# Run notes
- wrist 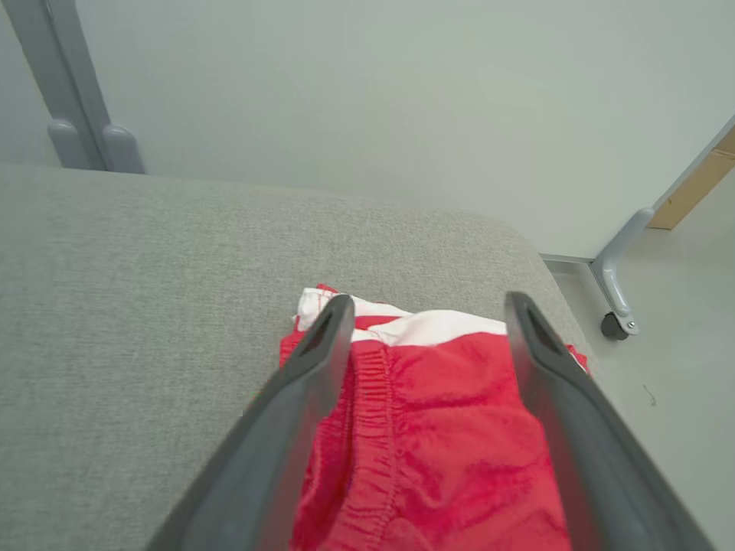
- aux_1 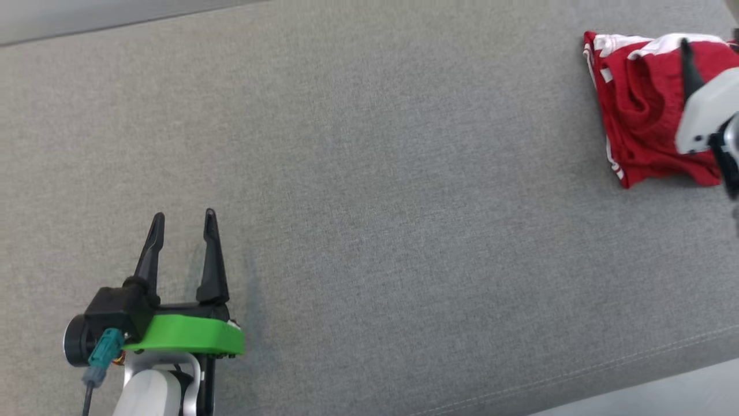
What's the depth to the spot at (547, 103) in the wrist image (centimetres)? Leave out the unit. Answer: 55.8
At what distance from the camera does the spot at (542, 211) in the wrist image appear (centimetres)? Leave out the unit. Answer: 73.3
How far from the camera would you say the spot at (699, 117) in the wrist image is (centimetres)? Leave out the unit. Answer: 58.4
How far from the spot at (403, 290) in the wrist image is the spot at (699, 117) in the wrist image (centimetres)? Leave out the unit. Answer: 68.7
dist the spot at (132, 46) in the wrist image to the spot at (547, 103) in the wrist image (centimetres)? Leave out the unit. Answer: 57.0
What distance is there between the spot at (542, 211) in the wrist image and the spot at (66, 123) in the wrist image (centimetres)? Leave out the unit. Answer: 79.3
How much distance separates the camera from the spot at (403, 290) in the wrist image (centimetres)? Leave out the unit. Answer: 29.7
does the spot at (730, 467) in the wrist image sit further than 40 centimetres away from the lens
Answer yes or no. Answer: yes
